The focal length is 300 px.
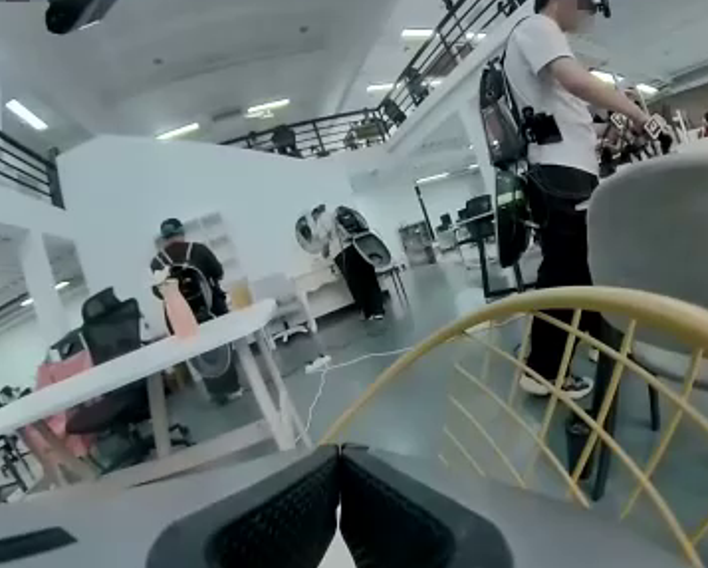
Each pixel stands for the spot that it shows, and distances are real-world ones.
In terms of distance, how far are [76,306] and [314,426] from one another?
15.738 ft

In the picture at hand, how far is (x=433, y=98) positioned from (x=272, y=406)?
517.1cm

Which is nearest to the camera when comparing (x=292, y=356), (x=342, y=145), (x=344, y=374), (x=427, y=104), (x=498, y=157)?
(x=498, y=157)

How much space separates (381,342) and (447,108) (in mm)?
4006

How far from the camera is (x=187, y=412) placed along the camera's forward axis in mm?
2305

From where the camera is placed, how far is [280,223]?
3.93 meters

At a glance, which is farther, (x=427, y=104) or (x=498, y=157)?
(x=427, y=104)

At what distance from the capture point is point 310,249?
159.75 inches

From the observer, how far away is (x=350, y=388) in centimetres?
183.1

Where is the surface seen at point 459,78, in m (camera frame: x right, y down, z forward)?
(1.525, -2.947, 3.700)

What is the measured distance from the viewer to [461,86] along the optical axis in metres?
3.83

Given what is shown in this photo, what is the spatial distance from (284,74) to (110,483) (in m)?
7.68

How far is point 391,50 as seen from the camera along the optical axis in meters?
5.65

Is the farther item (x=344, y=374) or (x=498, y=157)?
(x=344, y=374)

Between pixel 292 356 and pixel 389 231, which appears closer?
pixel 292 356

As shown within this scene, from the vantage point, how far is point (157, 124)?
18.224 ft

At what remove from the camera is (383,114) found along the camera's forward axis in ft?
19.95

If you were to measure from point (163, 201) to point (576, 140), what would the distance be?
13.455 ft

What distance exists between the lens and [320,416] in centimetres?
158.0

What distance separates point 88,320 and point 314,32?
6577 millimetres

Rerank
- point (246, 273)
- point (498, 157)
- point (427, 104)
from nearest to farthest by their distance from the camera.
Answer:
point (498, 157)
point (246, 273)
point (427, 104)

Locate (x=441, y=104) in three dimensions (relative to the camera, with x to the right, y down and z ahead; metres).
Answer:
(1.441, -2.936, 4.388)

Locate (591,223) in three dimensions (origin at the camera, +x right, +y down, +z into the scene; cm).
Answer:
(35.1, -9.0, 37.2)
